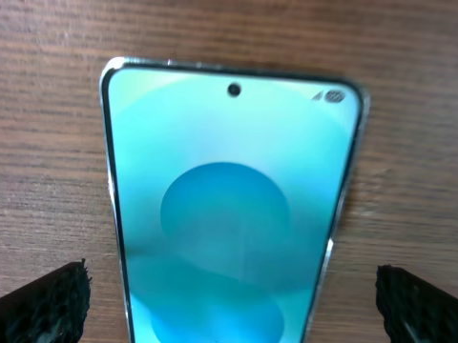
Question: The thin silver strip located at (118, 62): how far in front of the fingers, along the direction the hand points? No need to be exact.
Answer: About 2 centimeters

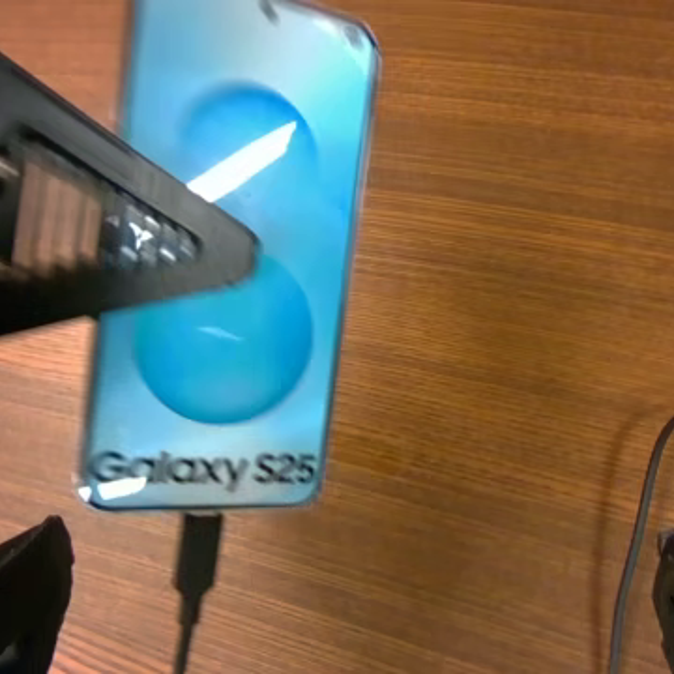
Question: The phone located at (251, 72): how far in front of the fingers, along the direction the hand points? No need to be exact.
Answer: About 11 centimeters

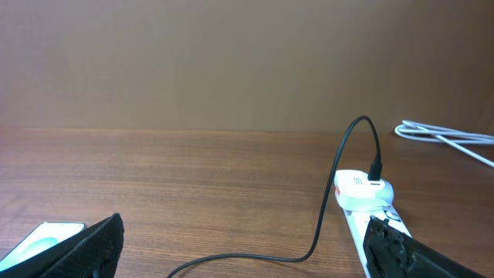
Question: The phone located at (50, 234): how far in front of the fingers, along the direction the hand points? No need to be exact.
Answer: About 18 centimeters

